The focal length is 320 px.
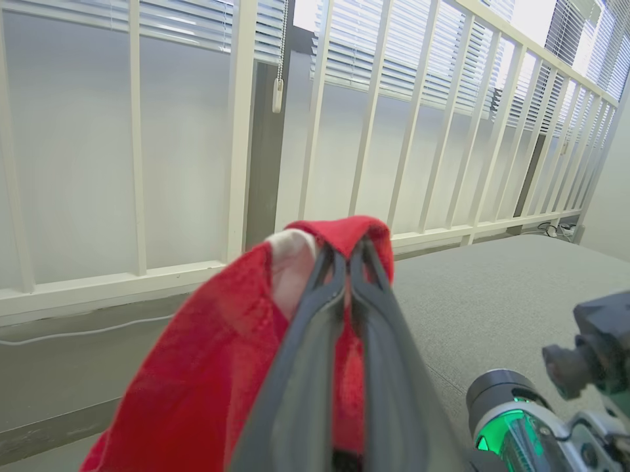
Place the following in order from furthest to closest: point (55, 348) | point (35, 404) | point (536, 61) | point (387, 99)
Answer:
point (536, 61), point (387, 99), point (55, 348), point (35, 404)

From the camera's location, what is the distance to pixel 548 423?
14.6cm

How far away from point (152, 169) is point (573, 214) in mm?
2792

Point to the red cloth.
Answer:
(211, 368)

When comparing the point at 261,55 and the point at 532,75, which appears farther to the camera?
the point at 532,75

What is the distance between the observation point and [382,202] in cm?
128.5

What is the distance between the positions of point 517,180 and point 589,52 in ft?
2.89

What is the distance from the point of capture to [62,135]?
28.76 inches

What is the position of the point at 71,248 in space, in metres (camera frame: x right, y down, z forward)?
(-0.606, 0.032, 0.823)

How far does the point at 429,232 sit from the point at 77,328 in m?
1.17

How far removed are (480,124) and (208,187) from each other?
3.832 feet

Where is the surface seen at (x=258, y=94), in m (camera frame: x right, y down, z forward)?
(-0.152, -0.380, 0.855)

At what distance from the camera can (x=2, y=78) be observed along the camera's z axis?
1.571ft

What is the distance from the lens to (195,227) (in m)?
0.98

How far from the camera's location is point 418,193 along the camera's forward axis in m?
1.32

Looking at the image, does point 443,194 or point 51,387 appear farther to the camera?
point 443,194

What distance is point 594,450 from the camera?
0.12 meters

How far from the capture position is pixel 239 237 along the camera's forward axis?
2.617 ft
